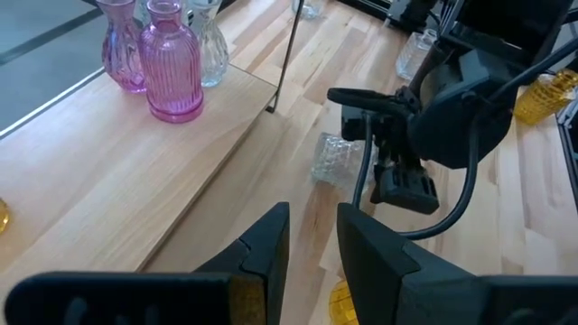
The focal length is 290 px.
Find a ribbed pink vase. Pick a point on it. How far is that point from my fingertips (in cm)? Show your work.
Where the fingertips would meet: pixel (317, 216), depth ~ 11.0 cm
Ribbed pink vase: pixel (167, 44), depth ~ 28.3 cm
Forward = object depth - fingertip depth = 28.3 - 11.0 = 17.3 cm
Right of the fingertips ~ -13.0 cm
Down from the fingertips ~ -13.7 cm
Straight-line distance = sqrt(forward**2 + right**2 + down**2) = sqrt(17.3**2 + (-13.0)**2 + (-13.7)**2) = 25.6 cm
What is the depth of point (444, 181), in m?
0.451
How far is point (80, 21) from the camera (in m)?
1.748
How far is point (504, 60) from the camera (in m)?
0.215
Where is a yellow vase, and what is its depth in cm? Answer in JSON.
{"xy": [548, 95], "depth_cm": 55.0}
